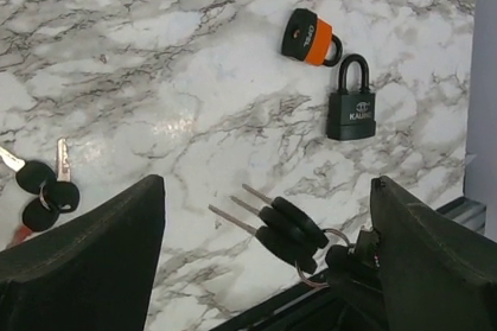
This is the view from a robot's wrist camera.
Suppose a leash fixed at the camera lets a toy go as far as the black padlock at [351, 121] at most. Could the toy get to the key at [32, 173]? yes
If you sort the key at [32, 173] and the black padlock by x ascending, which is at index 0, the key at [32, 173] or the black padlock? the key
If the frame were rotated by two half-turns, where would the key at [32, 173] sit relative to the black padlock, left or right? left
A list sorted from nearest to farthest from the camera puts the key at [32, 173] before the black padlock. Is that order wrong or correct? correct
